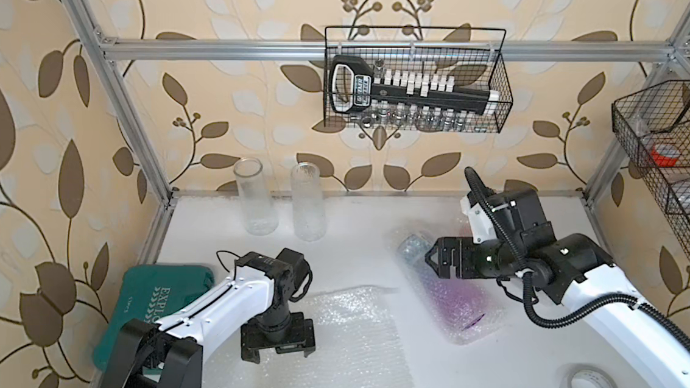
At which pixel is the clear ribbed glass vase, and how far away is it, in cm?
(310, 216), 109.2 cm
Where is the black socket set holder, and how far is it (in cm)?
(354, 83), 85.4 cm
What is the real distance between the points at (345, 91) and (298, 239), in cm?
40.5
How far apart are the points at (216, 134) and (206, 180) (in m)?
0.165
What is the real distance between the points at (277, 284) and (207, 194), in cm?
70.2
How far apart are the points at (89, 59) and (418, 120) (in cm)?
69.8
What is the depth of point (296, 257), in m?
0.759
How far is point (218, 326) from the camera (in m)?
0.530
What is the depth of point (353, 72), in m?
0.834
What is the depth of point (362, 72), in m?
0.824
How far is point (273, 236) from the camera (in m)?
1.150
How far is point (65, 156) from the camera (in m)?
0.860
